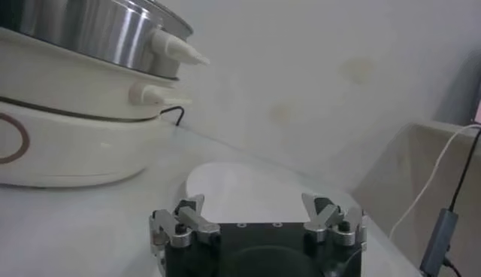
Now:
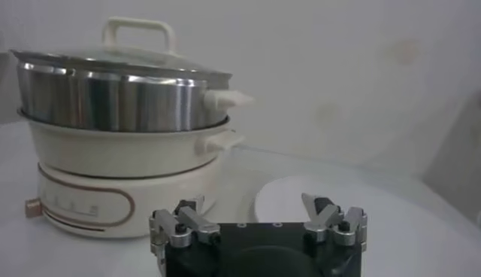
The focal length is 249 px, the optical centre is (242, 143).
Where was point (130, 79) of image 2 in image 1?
out of view
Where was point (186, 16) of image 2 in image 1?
out of view
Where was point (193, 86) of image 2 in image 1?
[146, 18]
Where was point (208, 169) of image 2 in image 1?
[141, 128]
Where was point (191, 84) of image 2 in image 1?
[144, 15]
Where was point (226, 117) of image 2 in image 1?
[176, 77]
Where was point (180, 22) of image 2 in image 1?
out of view
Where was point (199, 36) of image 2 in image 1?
[168, 0]
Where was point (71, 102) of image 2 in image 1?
out of view
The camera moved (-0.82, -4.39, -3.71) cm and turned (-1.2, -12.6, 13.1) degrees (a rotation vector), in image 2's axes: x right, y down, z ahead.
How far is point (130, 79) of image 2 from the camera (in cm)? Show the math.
Match in image 1: out of view, so can't triangulate
Depth by eye ≈ 25.9 cm
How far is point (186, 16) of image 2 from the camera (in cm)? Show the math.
Match in image 1: out of view, so can't triangulate
Depth by eye ≈ 71.6 cm
